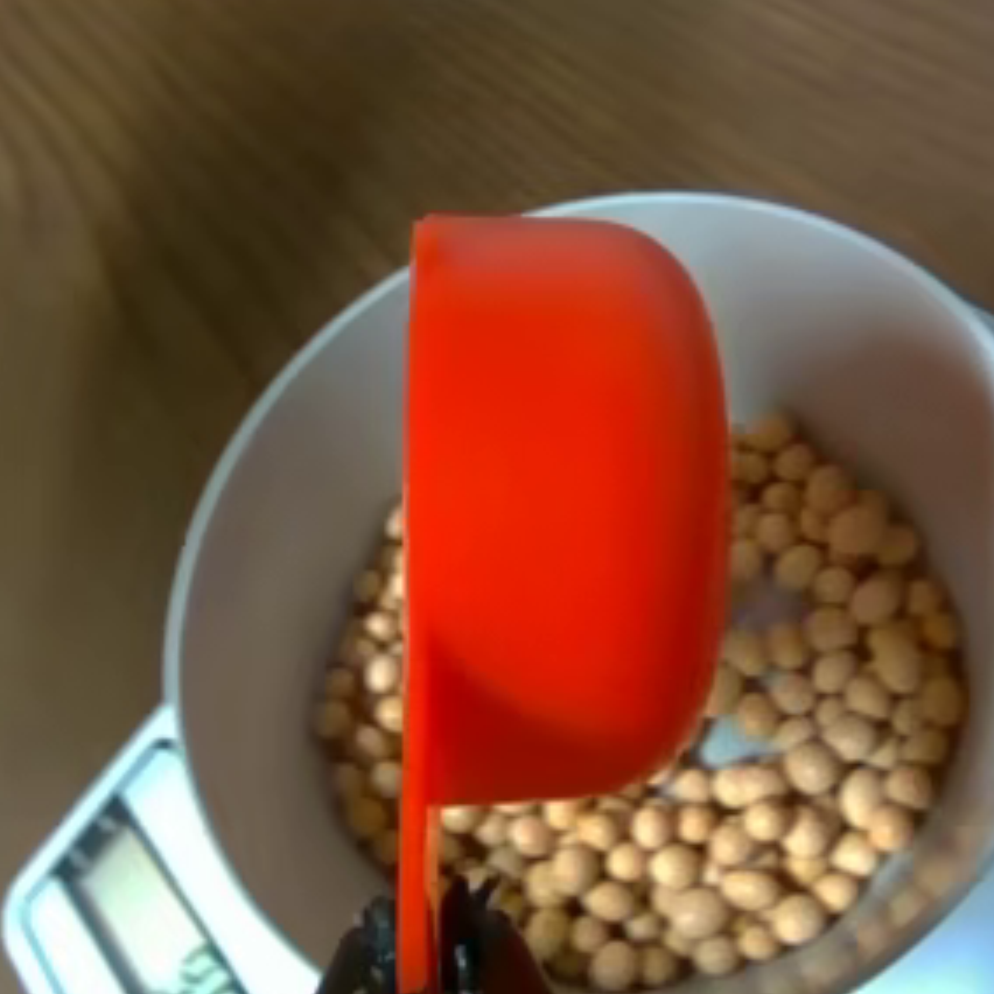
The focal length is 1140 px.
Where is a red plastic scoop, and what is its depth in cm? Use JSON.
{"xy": [561, 418], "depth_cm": 10.1}
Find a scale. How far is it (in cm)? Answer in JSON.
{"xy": [166, 978], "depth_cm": 22.6}
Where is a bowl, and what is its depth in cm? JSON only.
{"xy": [855, 348], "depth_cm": 15.4}
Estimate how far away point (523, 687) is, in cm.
10.0
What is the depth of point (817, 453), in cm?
17.4
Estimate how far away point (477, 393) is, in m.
0.101
